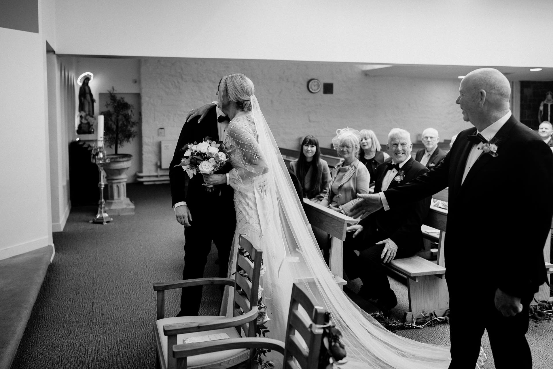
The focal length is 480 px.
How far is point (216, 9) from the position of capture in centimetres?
560

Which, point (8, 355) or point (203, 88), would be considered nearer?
point (8, 355)

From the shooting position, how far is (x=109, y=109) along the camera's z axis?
1059 centimetres

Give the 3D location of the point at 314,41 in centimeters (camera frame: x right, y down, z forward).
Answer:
(48, -178, 592)

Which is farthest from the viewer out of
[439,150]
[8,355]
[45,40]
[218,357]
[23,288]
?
[439,150]

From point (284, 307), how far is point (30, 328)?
6.13 ft

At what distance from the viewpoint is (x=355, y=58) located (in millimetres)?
6035

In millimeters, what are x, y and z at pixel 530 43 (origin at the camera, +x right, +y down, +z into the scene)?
(3539, -1969, 6621)

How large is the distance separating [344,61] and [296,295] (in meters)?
4.78

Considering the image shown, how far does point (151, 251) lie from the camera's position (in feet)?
17.5

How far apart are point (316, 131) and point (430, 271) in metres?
8.89

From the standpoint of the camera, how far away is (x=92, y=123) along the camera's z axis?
9.43 m

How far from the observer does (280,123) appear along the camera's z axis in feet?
38.4

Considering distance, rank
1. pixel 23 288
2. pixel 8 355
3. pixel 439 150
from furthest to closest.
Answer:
pixel 439 150 → pixel 23 288 → pixel 8 355

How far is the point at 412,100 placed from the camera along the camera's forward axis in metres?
12.6

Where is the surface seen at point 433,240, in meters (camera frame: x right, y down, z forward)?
(1.45, 0.52, 4.39)

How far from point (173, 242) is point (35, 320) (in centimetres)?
246

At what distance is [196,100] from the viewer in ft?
36.4

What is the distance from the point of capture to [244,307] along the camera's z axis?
88.0 inches

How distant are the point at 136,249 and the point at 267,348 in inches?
150

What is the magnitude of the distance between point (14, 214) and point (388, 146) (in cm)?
342

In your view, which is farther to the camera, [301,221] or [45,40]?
[45,40]

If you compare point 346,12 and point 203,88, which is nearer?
point 346,12
